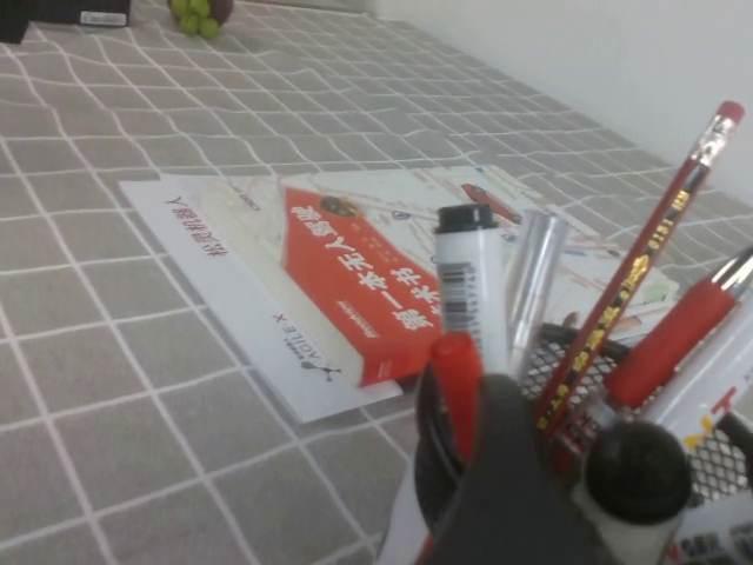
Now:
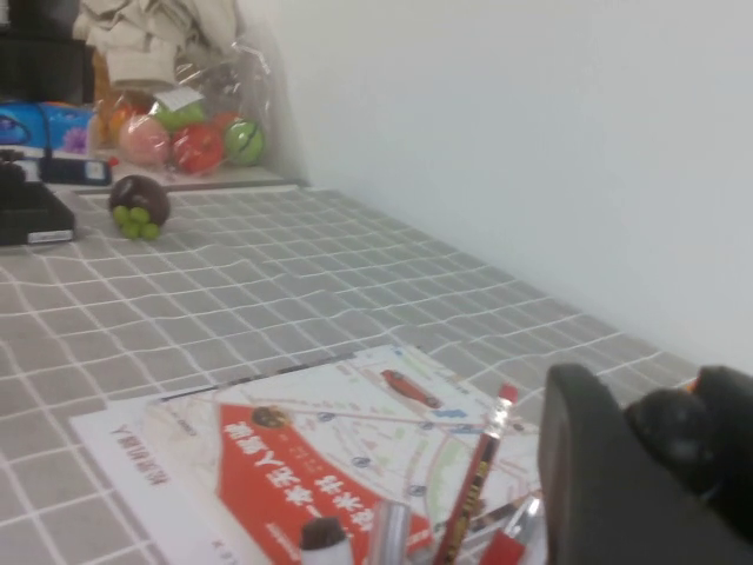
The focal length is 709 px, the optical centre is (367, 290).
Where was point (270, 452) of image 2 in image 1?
[340, 237]
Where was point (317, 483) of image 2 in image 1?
[392, 272]
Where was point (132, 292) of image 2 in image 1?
[189, 82]
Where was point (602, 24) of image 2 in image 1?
out of view
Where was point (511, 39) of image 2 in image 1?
out of view
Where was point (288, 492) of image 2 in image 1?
[361, 276]
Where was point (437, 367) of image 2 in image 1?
[522, 188]
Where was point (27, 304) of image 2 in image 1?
[77, 76]
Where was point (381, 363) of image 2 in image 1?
[462, 176]
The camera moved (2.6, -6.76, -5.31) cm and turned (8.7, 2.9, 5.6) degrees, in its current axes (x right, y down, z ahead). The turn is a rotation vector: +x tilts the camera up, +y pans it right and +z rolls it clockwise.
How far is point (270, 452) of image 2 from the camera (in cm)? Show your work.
Match in image 1: (340, 237)
Lens distortion: small
Corrected for the turn = (340, 237) rotated by (-8.7, -2.9, -5.6) degrees = (304, 349)
Shift in y = 349 - 452 = -103 px
Pixels from centre = 349 - 290 = 59 px
Depth = (focal length × move down - pixels from centre × move ahead) / shift = (709 × (-6.76) - 59 × (-5.31)) / (-103) = (-4792.84 - (-313.29)) / (-103) = -4479.55 / (-103) = 43.5 cm
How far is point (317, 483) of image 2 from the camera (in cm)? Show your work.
Match in image 1: (392, 272)
Lens distortion: small
Corrected for the turn = (392, 272) rotated by (-8.7, -2.9, -5.6) degrees = (360, 379)
Shift in y = 379 - 483 = -104 px
Pixels from centre = 379 - 290 = 89 px
Depth = (focal length × move down - pixels from centre × move ahead) / shift = (709 × (-6.76) - 89 × (-5.31)) / (-104) = (-4792.84 - (-472.59)) / (-104) = -4320.25 / (-104) = 41.5 cm
